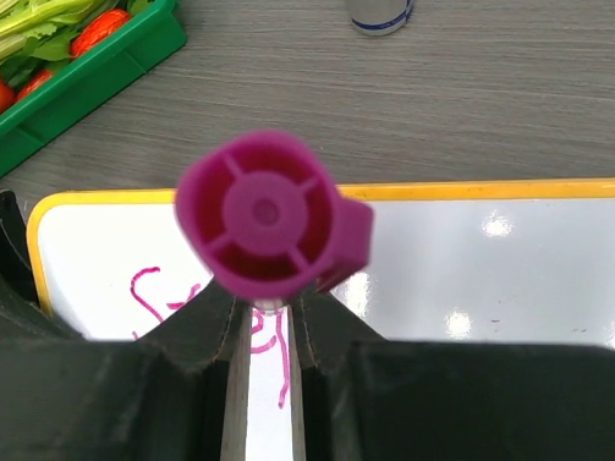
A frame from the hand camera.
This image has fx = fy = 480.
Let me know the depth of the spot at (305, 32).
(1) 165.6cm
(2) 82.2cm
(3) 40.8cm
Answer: 3
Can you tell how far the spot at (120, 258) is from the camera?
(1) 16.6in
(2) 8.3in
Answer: 2
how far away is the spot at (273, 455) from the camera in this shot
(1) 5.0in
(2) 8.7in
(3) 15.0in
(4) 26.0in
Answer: 2
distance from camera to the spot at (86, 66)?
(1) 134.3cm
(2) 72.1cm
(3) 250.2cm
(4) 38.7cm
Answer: 4
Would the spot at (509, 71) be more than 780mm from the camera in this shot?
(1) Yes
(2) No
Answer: 2
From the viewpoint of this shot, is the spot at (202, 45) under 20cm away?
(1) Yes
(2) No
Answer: 2
